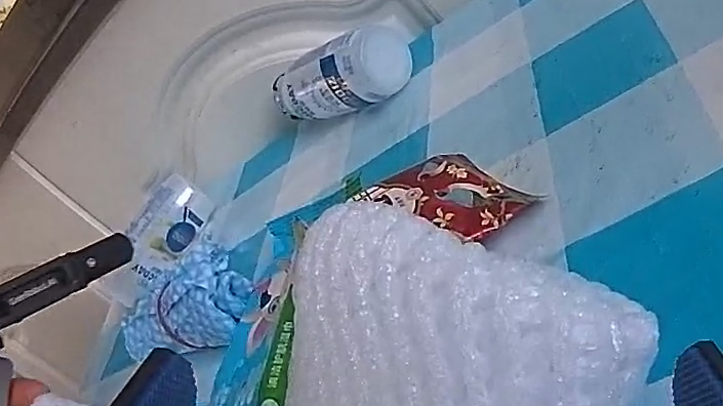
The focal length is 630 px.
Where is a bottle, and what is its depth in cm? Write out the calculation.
Location: (353, 73)
Edge pixels: (329, 42), (356, 109)
Size in the image = sqrt((356 - 329)^2 + (109 - 42)^2) = 72 px
Actual size: about 4.0 cm
Depth = focal length * actual size / size in the image = 630 * 4.0 / 72 = 35.0 cm
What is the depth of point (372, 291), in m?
0.133
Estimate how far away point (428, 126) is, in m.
0.297
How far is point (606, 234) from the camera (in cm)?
18.3
